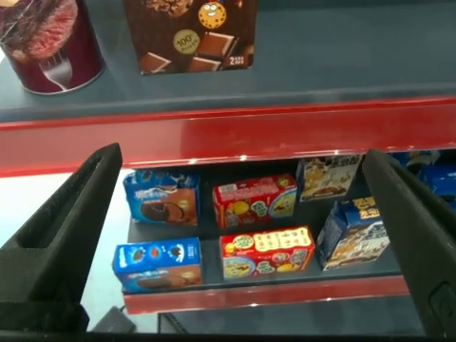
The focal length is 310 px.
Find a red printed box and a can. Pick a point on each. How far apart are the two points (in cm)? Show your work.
Red printed box: at (252, 200), depth ≈ 56.7 cm
Can: at (41, 28), depth ≈ 20.4 cm
Gap across the image ≈ 23.0 cm
Depth gap = 56.7 − 20.4 = 36.3 cm
Total distance = √(gap across the image² + depth gap²) = √(23.0² + 36.3²) = 43.0 cm
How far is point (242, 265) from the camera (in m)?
0.512
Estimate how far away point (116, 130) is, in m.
0.230
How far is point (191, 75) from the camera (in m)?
0.251
